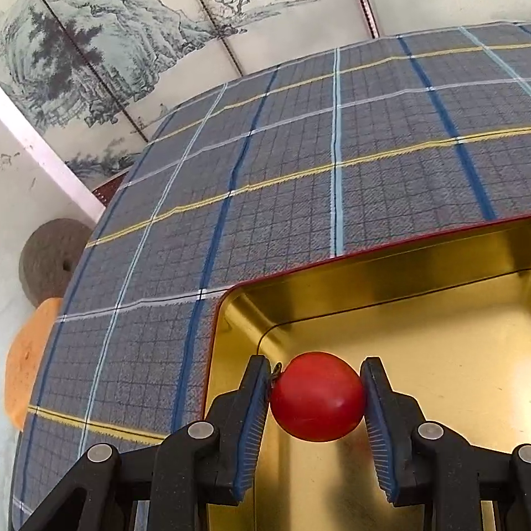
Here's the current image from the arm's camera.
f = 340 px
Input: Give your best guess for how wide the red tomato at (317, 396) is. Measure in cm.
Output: 3.0
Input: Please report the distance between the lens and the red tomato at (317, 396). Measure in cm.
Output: 9.6
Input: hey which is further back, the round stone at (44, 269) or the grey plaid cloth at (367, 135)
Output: round stone
